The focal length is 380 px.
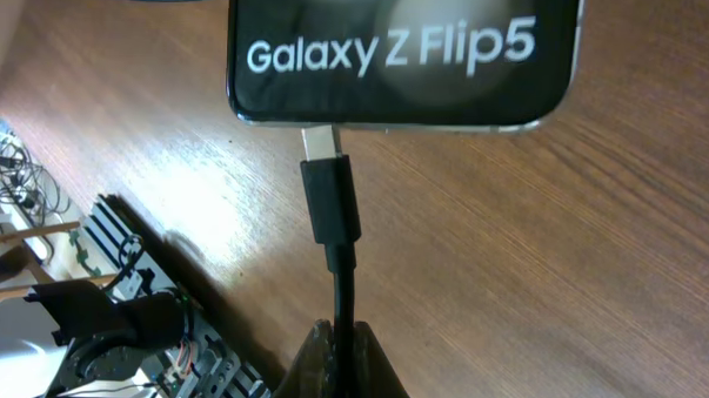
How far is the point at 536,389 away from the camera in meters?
0.30

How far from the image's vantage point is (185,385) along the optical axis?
0.39 m

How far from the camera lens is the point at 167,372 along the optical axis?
1.355 ft

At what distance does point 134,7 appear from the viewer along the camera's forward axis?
497 millimetres

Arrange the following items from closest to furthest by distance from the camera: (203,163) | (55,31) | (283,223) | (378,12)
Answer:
(378,12), (283,223), (203,163), (55,31)

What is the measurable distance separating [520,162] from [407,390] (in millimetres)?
224

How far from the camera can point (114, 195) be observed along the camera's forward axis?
0.51 meters

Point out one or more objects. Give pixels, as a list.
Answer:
- thin black charger cable (341, 271)

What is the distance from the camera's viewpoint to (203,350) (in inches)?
15.62

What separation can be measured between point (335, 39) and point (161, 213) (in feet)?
1.53

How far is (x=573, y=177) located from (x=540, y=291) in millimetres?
93

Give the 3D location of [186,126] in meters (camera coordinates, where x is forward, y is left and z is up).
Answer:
(0.457, 0.204, 0.088)

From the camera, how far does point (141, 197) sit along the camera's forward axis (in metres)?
0.49

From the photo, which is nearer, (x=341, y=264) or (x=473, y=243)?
(x=341, y=264)

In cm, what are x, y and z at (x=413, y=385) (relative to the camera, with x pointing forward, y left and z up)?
(34.5, -5.3, -16.9)

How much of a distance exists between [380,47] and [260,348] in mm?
403

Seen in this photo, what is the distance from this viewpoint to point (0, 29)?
2.058 ft

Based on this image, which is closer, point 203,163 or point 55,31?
point 203,163
